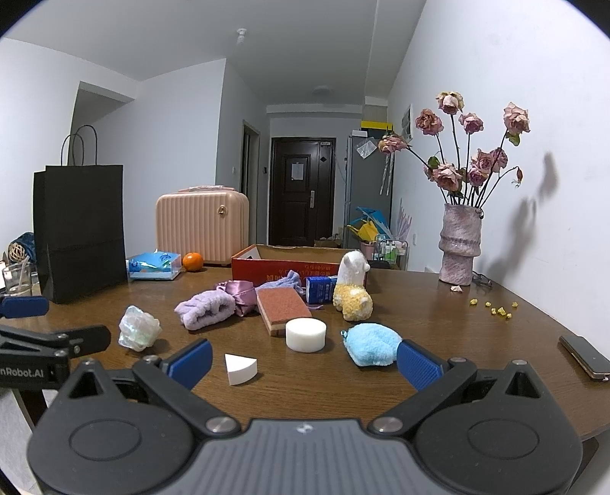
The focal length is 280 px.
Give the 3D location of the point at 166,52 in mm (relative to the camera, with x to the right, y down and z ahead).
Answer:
(-1552, -2462, 2117)

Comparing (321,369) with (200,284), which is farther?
(200,284)

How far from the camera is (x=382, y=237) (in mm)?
2614

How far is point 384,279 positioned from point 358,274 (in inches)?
12.43

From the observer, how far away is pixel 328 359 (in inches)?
15.04

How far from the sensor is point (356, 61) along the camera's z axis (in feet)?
8.549

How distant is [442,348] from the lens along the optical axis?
1.347 feet

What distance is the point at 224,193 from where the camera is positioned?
81.0 cm

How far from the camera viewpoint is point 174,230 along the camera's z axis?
0.849m

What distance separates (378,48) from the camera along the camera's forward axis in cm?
208.5

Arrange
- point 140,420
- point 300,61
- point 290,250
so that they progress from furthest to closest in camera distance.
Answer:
point 300,61, point 290,250, point 140,420

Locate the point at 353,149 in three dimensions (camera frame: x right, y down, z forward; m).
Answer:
(0.553, -1.484, 3.088)

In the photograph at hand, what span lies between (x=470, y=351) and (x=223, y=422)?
44.9 cm

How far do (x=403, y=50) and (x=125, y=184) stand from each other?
11.809 feet

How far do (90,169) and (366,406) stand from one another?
76.6cm

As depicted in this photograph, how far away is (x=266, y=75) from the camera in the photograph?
10.161 feet

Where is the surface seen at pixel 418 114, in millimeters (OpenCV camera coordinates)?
(882, -1261, 1850)

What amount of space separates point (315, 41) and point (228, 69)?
1.109 metres

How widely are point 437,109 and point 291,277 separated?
1.560 meters

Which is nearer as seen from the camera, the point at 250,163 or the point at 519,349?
the point at 519,349

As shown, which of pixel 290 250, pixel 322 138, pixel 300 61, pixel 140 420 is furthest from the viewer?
pixel 322 138

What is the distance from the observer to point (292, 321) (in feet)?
1.403

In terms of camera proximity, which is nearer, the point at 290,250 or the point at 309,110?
the point at 290,250
